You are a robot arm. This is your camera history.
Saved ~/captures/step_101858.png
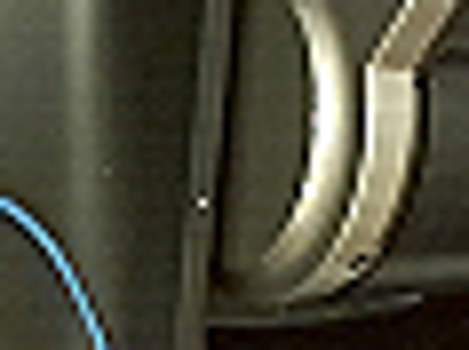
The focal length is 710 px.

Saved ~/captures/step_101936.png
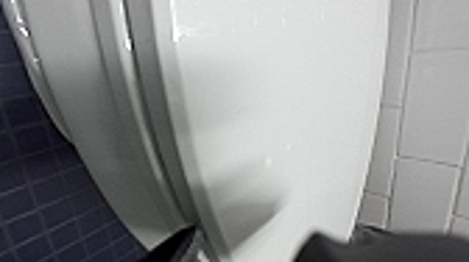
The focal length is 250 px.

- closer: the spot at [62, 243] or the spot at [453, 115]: the spot at [453, 115]
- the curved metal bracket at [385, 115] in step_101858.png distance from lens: 206 mm
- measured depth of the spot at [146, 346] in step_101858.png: 254 mm
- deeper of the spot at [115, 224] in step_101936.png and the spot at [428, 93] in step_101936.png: the spot at [115, 224] in step_101936.png
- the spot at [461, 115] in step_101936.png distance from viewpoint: 342 mm
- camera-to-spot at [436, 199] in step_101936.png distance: 382 mm
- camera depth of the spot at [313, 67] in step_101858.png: 212 mm
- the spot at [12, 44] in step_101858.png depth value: 241 mm
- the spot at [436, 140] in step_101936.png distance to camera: 367 mm
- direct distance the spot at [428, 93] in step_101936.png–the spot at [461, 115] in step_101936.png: 50 mm
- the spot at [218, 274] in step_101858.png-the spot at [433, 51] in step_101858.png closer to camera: the spot at [433, 51] in step_101858.png
